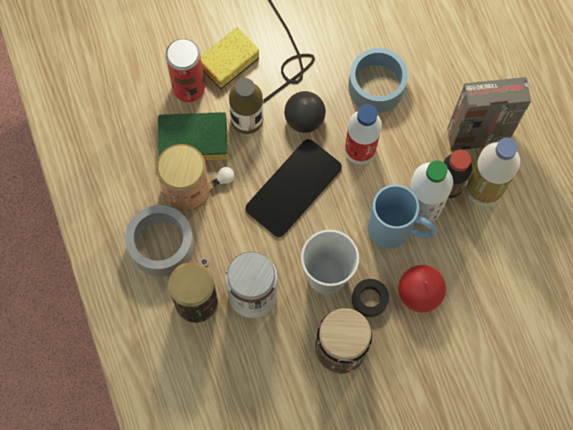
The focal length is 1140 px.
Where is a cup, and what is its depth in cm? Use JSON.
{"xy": [329, 261], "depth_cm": 177.7}
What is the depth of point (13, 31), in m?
1.892
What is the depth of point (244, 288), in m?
1.632
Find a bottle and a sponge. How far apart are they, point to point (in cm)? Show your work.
Bottle: at (363, 135), depth: about 171.6 cm
Sponge: at (229, 57), depth: about 184.4 cm
Offset in the image plane: about 24.7 cm
Depth offset = 184.4 - 171.6 = 12.8 cm
Total distance = sqrt(offset in the image plane^2 + depth offset^2) = sqrt(24.7^2 + 12.8^2) = 27.8 cm
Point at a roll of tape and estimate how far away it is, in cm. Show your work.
Pixel: (381, 60)
Edges: (350, 71), (404, 87)
Apparent span = sqrt((404 - 350)^2 + (87 - 71)^2) = 56 px
Actual span: about 9.0 cm
Distance = focal length * actual span / apparent span = 1140 * 9.0 / 56 = 183.2 cm
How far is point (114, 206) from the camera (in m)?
1.804
